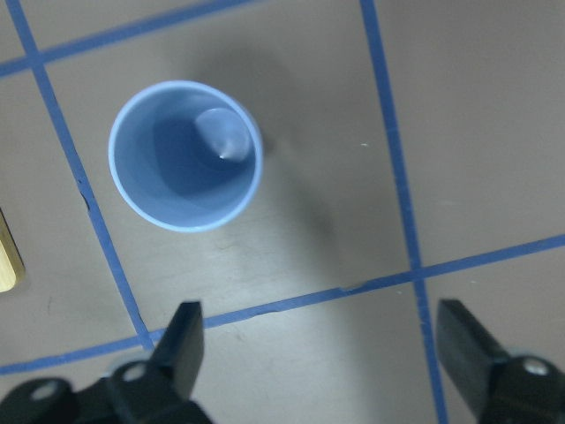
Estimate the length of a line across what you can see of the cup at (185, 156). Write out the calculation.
Real size ≈ 8.6 cm
Edge pixels: (185, 81), (185, 231)
Apparent size = 231 - 81 = 150 px
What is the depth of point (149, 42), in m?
0.299
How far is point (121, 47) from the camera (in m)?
0.300
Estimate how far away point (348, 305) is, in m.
0.351
